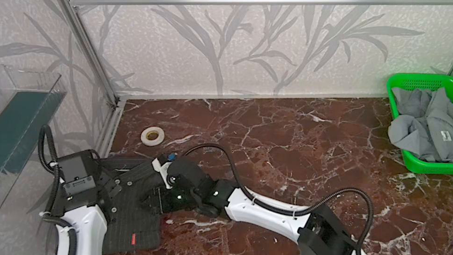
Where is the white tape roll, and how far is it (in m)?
(153, 136), 1.142 m
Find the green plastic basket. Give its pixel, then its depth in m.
(436, 131), 1.048 m
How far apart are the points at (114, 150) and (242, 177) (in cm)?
43.1
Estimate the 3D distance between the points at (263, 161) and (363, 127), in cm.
37.1
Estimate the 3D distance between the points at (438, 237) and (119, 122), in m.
1.048
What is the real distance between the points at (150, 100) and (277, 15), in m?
0.548
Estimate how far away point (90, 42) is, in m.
1.082
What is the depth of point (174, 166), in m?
0.765
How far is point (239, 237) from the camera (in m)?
0.920
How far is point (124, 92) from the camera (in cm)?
127.0
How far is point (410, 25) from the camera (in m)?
1.079
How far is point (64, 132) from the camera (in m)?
1.008
